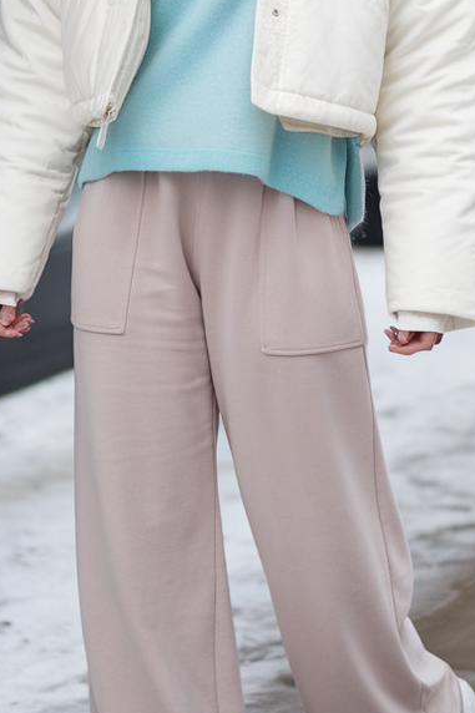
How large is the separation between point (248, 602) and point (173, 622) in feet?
5.67

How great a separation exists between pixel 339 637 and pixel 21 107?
3.25 ft

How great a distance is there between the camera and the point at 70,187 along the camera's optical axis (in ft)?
10.9

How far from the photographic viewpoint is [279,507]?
3115mm

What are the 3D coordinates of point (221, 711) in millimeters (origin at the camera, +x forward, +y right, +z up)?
(3210, -26, -564)

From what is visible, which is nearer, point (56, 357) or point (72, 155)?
point (72, 155)

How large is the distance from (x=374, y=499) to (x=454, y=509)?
243cm

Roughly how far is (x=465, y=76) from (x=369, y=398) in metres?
0.54

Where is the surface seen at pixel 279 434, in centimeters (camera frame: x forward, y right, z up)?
(309, 7, -12)

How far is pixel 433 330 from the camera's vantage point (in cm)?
312

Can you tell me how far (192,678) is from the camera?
3178mm

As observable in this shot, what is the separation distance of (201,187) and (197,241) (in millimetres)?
85

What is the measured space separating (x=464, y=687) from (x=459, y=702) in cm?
6

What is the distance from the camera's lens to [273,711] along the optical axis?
165 inches

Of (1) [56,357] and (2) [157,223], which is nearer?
(2) [157,223]

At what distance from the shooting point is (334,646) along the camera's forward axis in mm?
3130

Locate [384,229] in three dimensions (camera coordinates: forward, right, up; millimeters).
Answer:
(3111, 232, 199)

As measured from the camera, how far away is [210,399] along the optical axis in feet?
10.4

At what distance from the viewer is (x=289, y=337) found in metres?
3.06

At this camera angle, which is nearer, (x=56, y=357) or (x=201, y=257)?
(x=201, y=257)

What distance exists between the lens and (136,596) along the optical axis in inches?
123
